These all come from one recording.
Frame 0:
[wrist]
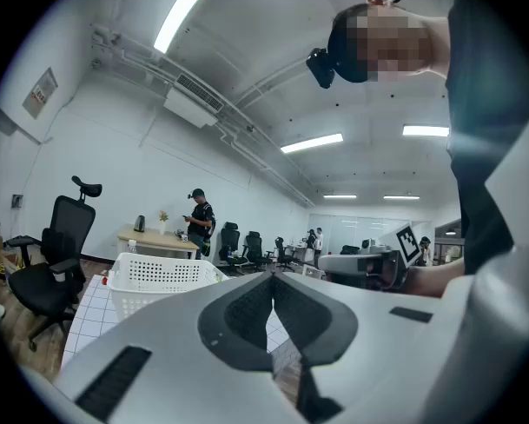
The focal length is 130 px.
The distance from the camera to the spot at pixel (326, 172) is 4.60 m.
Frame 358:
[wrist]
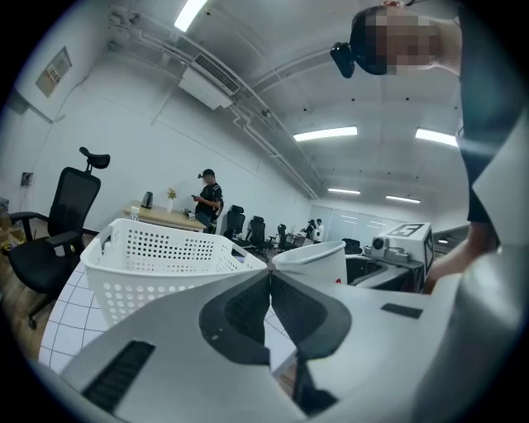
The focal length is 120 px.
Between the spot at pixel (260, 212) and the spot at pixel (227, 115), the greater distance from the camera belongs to the spot at pixel (260, 212).
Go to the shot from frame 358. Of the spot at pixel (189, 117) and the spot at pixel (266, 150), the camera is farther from the spot at pixel (266, 150).
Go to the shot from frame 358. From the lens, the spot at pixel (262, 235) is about 3.48 m away.
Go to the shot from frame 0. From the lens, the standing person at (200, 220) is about 2.10 m away.
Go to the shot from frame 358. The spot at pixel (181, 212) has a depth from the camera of 1.96 m.
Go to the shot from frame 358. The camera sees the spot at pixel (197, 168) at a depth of 2.23 m.
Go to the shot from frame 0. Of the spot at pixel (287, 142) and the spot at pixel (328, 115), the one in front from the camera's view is the spot at pixel (328, 115).
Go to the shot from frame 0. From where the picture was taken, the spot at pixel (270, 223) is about 4.39 m away.
